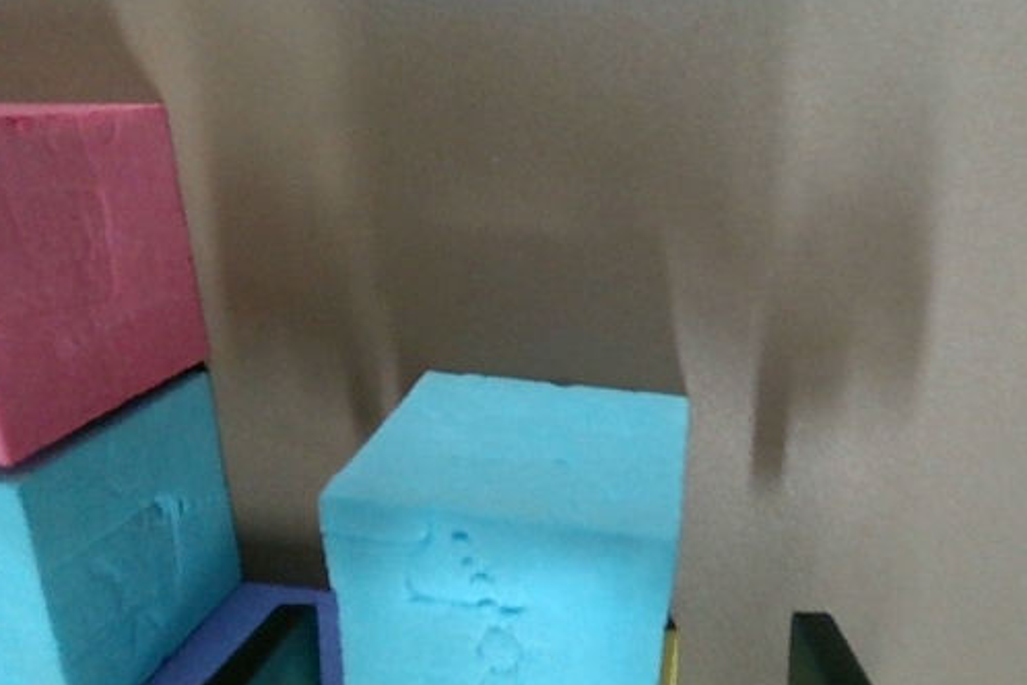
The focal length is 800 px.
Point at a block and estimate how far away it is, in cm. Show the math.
Position in the image: (508, 601)
Endpoints: (328, 568), (668, 603)
Span in the image = √((668 − 328)² + (603 − 568)²) = 342 px
Physical span ≈ 5.8 cm
Distance from the camera = focal length × physical span / span in the image = 800 × 5.8 / 342 = 13.6 cm
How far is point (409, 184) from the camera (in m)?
0.174
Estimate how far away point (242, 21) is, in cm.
16.7
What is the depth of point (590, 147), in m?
0.166
